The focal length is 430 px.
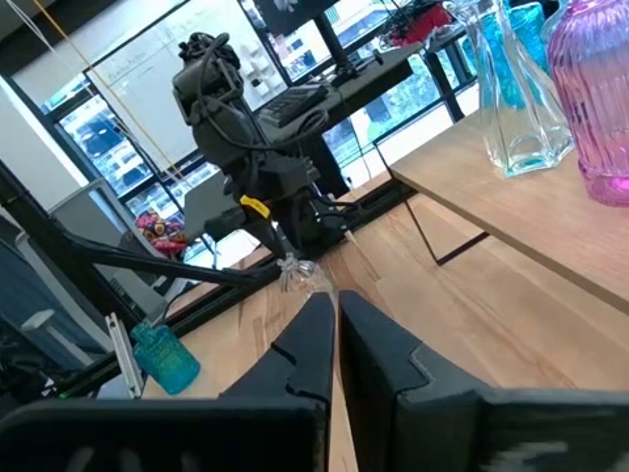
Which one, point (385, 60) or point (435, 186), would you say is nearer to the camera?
point (435, 186)

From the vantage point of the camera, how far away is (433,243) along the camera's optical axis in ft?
1.929

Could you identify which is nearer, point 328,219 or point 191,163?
point 328,219

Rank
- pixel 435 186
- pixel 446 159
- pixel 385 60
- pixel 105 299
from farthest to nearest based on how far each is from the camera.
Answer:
pixel 385 60
pixel 105 299
pixel 446 159
pixel 435 186

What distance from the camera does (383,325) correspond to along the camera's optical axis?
0.275 ft

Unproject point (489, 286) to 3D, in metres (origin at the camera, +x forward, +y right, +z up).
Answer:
(0.463, 0.186, -0.054)

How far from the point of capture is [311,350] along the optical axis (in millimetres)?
72

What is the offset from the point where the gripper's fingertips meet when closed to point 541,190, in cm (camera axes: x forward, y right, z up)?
(18.6, 14.9, 4.9)

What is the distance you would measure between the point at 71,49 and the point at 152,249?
2.042 m

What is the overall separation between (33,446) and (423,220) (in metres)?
0.646

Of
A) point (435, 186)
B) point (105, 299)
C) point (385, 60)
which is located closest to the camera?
point (435, 186)

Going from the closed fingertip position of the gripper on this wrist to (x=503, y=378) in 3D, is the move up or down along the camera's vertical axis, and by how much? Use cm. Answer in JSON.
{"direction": "down", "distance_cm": 10.1}

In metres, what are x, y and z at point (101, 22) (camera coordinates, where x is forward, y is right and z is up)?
(2.951, -1.532, 1.532)

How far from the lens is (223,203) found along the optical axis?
3.790 feet

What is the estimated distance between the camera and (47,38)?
295.1cm

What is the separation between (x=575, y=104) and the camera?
0.762ft

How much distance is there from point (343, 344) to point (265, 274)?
2.200ft

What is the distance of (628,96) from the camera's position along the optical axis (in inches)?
8.41

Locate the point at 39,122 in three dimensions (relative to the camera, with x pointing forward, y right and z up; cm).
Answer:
(311.1, -209.8, 86.6)

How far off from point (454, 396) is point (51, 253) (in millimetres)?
754

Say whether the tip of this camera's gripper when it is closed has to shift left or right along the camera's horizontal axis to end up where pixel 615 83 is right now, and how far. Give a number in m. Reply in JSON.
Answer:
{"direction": "right", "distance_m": 0.141}

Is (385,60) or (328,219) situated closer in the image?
(328,219)

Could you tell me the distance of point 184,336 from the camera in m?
0.757

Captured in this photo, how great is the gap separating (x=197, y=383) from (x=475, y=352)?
15.44 inches

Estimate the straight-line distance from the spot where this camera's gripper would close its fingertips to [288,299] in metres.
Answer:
0.566

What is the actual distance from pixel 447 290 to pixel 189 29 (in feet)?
10.372

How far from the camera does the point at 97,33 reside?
2.972 metres
